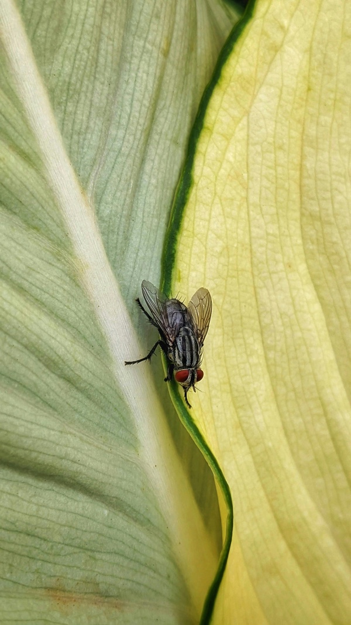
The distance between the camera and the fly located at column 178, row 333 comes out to 0.091 m.
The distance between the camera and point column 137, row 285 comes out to 0.084 m.
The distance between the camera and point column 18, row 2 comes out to 0.078 m.
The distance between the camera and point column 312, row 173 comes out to 0.084 m.
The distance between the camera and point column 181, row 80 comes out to 0.087 m.
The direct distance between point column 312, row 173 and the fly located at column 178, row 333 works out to 0.023 m.
